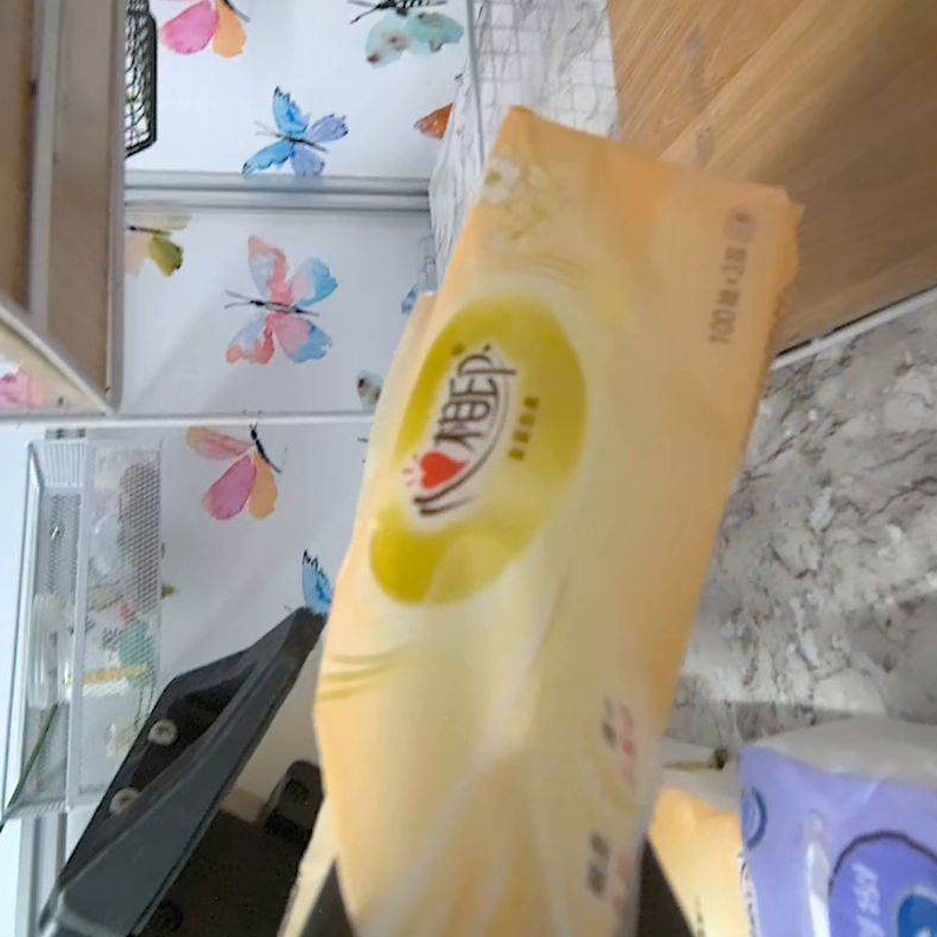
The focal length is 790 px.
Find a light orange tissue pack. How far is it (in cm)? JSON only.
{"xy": [586, 358], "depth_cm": 8.7}
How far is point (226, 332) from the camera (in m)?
0.879
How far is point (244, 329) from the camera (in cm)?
88.5
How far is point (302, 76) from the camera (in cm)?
76.0
